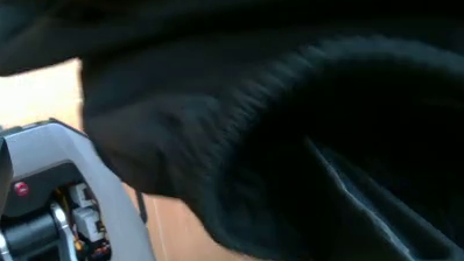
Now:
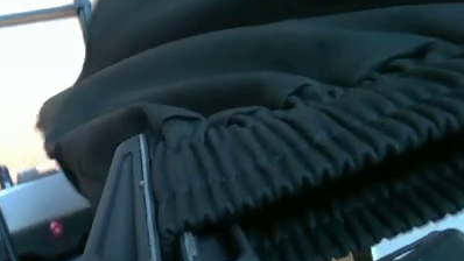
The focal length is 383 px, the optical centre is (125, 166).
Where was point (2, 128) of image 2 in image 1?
out of view
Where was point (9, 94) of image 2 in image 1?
out of view
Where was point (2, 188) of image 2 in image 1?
out of view
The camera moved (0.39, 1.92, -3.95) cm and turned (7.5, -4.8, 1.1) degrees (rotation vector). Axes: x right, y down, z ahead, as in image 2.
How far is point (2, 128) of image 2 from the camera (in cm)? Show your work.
Match in image 1: out of view, so can't triangulate
Depth ≈ 110.1 cm
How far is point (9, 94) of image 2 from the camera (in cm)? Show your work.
Match in image 1: out of view, so can't triangulate
Depth ≈ 110.8 cm
